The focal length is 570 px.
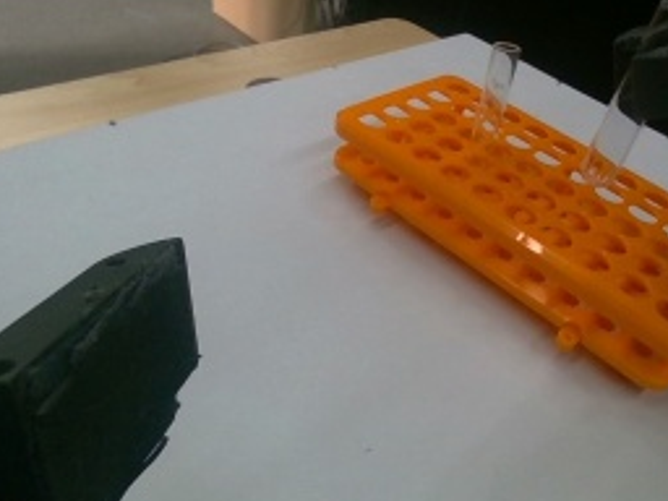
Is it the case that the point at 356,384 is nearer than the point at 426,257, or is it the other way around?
the point at 356,384

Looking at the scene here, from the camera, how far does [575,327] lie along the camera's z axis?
0.276 metres

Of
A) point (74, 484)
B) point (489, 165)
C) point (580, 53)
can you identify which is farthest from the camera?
point (580, 53)

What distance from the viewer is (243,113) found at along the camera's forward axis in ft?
1.418

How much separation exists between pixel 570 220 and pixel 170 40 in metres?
2.031

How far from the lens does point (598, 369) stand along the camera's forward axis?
28.2cm

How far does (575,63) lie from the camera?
1.142 meters

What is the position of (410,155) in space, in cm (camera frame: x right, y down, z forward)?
(4.5, -5.5, 32.5)

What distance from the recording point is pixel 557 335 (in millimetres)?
297

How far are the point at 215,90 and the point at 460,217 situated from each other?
280mm

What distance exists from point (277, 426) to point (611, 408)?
16.2 centimetres

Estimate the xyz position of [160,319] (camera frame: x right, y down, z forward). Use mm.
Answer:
(-23, 9, 82)

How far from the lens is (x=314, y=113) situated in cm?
44.4

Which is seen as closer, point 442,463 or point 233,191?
point 442,463

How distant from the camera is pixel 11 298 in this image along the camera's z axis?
28.5 cm

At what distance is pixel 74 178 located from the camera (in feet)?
1.169

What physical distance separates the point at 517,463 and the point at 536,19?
1183mm
